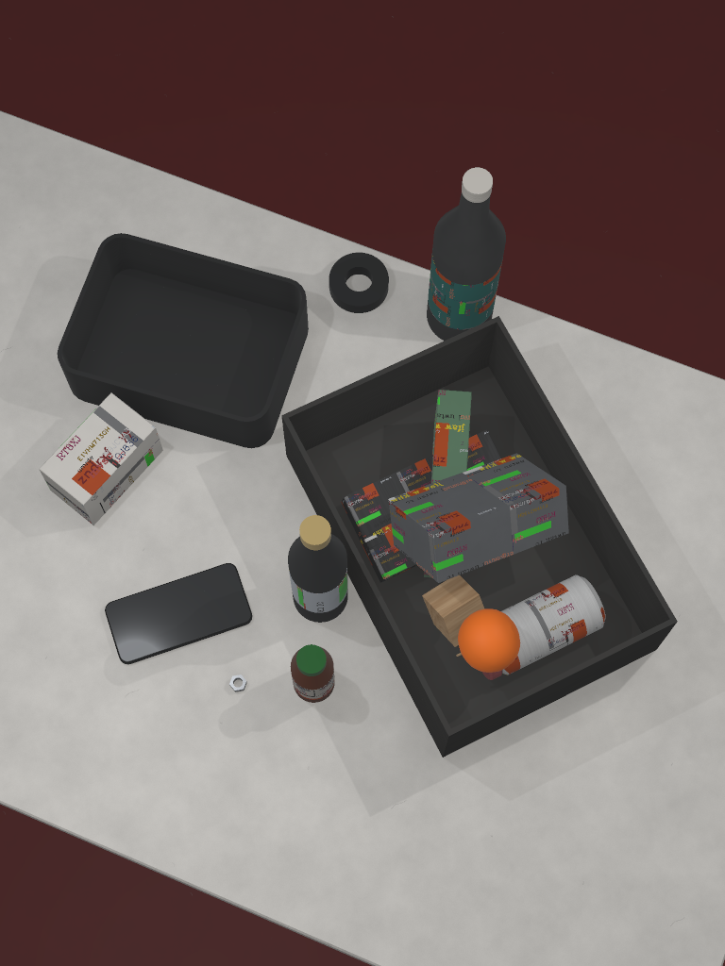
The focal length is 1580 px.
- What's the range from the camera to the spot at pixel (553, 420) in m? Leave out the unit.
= 1.67
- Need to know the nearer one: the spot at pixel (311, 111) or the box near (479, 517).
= box near (479, 517)
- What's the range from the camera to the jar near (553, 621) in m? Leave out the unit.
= 1.65
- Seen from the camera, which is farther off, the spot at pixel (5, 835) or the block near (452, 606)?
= spot at pixel (5, 835)
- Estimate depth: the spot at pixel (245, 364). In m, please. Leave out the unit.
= 1.82
